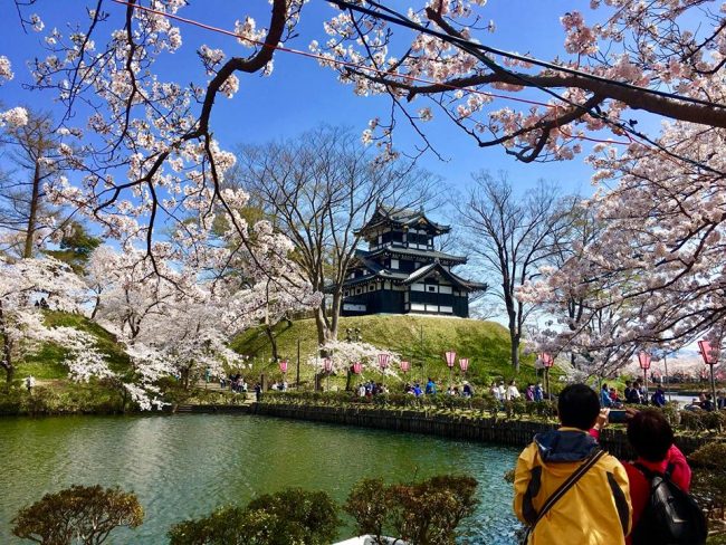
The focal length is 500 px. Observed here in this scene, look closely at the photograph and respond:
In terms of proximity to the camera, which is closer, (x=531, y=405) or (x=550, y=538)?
(x=550, y=538)

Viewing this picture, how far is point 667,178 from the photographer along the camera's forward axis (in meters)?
7.19

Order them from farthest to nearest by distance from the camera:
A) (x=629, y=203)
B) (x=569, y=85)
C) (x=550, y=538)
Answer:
(x=629, y=203)
(x=569, y=85)
(x=550, y=538)

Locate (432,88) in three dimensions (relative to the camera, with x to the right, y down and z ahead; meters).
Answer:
(0.60, -1.58, 4.29)

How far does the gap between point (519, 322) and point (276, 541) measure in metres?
28.3

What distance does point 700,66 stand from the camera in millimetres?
4867

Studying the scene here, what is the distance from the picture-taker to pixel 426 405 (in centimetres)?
1897

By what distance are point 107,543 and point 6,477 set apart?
507 cm

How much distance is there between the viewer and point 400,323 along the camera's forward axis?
36.0m

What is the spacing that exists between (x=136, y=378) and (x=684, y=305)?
22.6 m

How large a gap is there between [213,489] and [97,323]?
86.9ft

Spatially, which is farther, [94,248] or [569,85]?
[94,248]

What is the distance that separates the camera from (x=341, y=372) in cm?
3141

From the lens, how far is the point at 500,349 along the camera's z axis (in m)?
35.6

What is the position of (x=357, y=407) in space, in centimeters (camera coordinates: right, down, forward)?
(-20, 545, 2022)

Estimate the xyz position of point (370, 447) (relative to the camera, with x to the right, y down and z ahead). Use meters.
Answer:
(0.21, 5.00, 14.30)

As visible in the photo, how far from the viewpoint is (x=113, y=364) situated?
27.0 m

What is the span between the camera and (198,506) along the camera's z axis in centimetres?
815

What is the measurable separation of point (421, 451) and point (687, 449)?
244 inches

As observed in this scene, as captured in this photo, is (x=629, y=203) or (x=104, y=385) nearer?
(x=629, y=203)

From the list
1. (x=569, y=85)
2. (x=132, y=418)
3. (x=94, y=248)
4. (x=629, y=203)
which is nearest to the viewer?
(x=569, y=85)

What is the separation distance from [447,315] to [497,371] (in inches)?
298

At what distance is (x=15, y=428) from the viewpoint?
53.9ft
